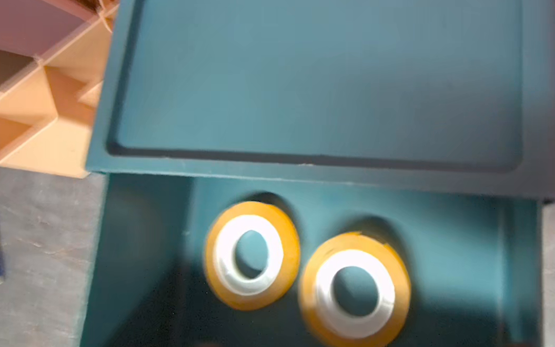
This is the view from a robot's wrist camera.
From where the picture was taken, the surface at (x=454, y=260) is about 0.161m away.
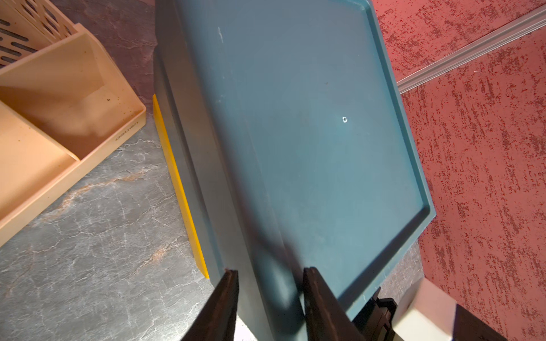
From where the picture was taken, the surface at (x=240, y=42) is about 0.104m away.
